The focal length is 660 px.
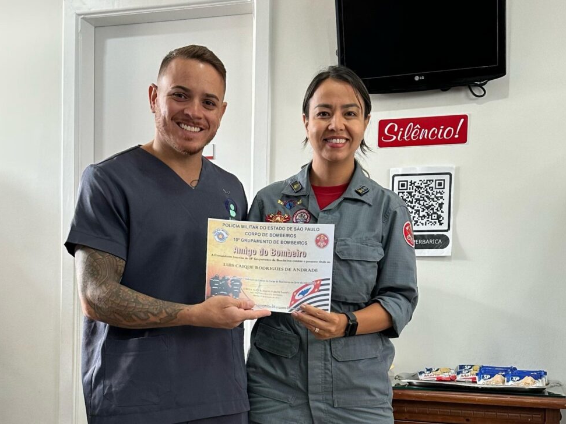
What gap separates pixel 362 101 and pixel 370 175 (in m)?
1.11

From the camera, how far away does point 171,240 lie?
152cm

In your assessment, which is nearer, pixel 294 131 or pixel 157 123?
pixel 157 123

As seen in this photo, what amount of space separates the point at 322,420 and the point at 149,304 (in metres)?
0.48

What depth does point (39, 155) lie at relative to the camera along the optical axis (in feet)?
10.8

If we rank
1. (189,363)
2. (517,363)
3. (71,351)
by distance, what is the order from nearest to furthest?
(189,363) < (517,363) < (71,351)

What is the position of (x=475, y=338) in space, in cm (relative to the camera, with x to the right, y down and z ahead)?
(75, 50, 261)

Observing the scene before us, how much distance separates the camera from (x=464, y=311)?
2627 millimetres

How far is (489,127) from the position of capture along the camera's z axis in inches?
103

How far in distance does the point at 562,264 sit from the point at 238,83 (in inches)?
62.4

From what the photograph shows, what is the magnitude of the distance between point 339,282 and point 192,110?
1.76 ft

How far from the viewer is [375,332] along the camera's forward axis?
5.20ft

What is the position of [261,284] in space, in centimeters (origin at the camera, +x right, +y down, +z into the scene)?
(-5, 16, 150)

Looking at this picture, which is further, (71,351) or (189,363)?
(71,351)

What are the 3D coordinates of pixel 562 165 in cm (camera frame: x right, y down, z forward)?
(106, -18, 254)

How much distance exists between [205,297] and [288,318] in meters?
0.21

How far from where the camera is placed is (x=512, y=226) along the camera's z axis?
258 cm

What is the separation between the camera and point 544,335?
99.5 inches

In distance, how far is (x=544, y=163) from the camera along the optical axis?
101 inches

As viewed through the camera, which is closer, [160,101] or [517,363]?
[160,101]

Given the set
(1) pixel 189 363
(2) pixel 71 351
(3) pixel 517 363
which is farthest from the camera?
(2) pixel 71 351

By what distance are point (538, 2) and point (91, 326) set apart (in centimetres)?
208

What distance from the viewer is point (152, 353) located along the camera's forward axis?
1.47 m
